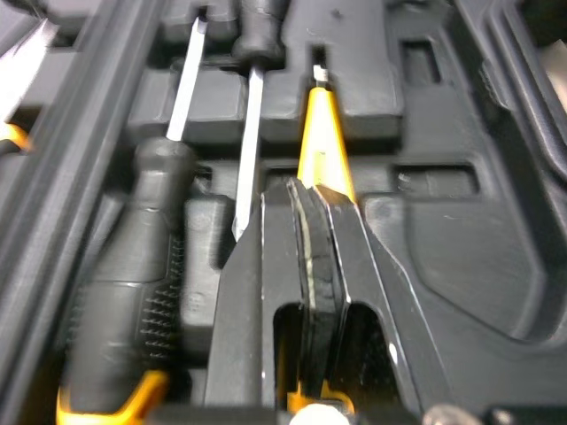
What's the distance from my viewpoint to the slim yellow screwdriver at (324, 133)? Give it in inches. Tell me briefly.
Around 4 inches.
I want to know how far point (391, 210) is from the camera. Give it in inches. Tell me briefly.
Around 4 inches.
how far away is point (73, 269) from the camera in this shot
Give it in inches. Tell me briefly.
Estimated at 4 inches.
